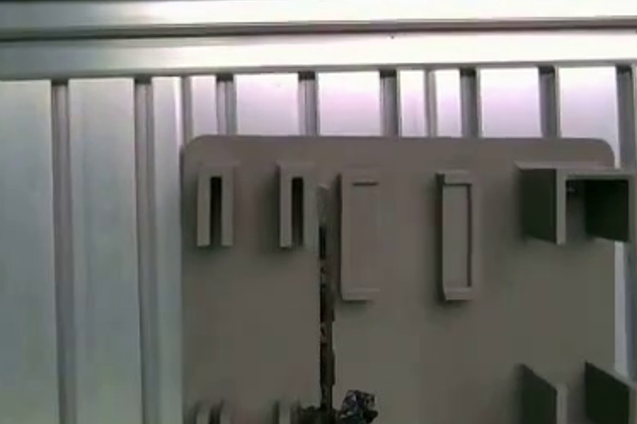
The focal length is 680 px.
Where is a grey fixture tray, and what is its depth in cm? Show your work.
Pixel: (476, 263)
Opposite edges: (184, 323), (614, 327)
Size in pixels = sqrt((614 - 184)^2 + (327 - 323)^2) = 430 px
Real size: about 20.6 cm
Distance = focal length * real size / size in pixels = 680 * 20.6 / 430 = 32.6 cm
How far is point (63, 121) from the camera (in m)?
0.32
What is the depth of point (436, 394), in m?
0.32
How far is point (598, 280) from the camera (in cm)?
32.5
